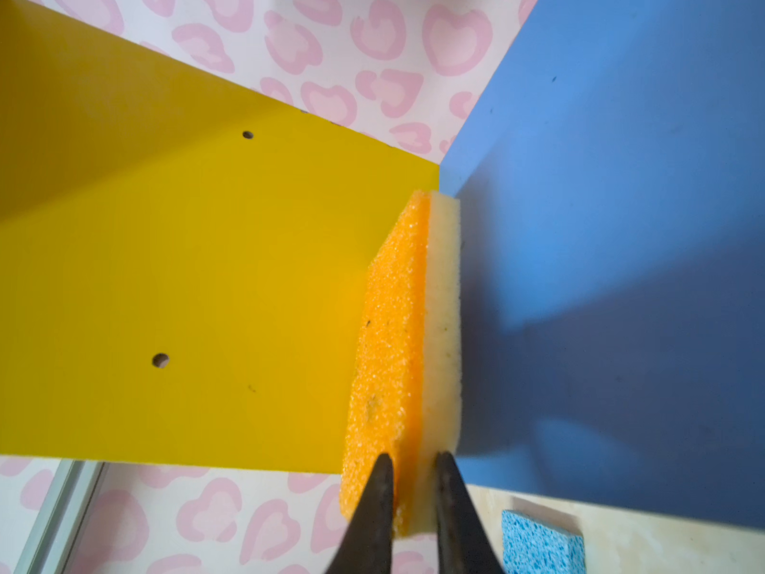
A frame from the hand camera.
Input: If the orange sponge located at <403, 411> slides right in the image, does the sideways gap between it and the blue sponge located at <544, 548> get smaller?
Output: Yes.
Input: To bring the blue sponge located at <544, 548> and the gripper together by moving only the gripper, which way should it go in the camera view: left or right?
Output: Right.
Input: If objects in the photo were listed from top to bottom, which of the orange sponge located at <403, 411> or the blue sponge located at <544, 548> would come earlier?
Output: The orange sponge.
